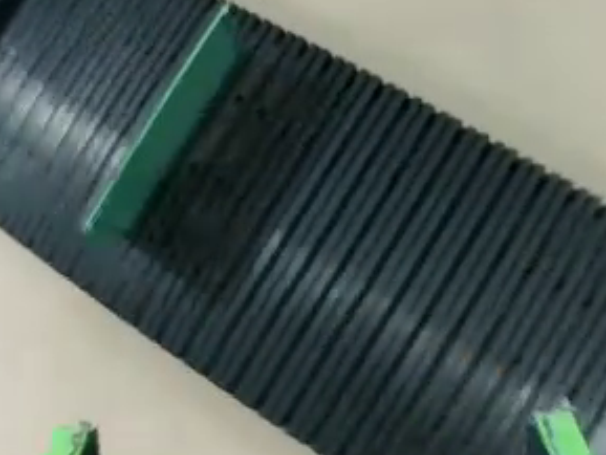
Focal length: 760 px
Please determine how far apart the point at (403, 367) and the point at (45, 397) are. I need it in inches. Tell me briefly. Around 8.1 inches, point to point.
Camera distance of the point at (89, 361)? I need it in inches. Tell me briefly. Close to 16.1 inches.
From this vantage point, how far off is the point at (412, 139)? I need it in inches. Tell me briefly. 14.8 inches, roughly.
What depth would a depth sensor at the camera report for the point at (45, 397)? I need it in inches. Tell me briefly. About 16.2 inches from the camera.
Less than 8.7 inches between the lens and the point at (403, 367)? no
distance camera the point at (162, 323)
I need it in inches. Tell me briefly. About 15.3 inches from the camera.
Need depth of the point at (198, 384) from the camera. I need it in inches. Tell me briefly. Maybe 15.4 inches.
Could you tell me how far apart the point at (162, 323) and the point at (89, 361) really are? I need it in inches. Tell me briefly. 2.2 inches
